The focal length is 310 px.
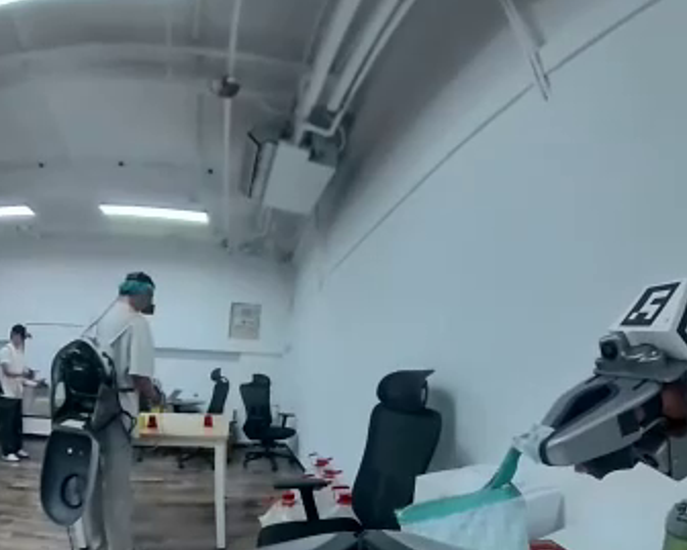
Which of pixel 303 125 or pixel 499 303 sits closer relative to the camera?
pixel 499 303

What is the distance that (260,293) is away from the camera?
5063 millimetres

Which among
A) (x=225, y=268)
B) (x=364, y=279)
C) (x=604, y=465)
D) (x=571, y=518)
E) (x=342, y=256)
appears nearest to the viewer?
(x=604, y=465)

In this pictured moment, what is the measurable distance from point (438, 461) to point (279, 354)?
412.2cm

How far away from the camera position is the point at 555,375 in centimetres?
73.6

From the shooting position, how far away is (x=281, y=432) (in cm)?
355.3

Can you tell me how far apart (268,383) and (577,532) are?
3898mm

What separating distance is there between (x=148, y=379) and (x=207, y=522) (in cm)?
131.8

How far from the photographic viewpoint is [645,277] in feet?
1.877

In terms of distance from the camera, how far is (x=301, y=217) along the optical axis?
14.366ft

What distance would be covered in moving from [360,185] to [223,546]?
9.500 ft

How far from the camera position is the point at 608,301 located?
649mm

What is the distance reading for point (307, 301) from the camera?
3966mm

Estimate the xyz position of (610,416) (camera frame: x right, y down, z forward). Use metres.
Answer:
(0.190, 0.086, 0.159)

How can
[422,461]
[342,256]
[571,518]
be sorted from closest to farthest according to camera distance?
[571,518] < [422,461] < [342,256]

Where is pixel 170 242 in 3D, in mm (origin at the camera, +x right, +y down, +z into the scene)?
(-2685, -623, 4745)

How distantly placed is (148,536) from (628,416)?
2530mm

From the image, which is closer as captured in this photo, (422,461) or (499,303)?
(422,461)

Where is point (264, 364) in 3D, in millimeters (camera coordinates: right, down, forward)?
(-1288, 1399, 4786)

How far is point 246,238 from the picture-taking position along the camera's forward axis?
4884 mm

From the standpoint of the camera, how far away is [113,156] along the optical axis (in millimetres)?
3346

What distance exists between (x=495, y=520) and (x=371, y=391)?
1756 millimetres

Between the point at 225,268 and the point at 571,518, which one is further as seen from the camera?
the point at 225,268
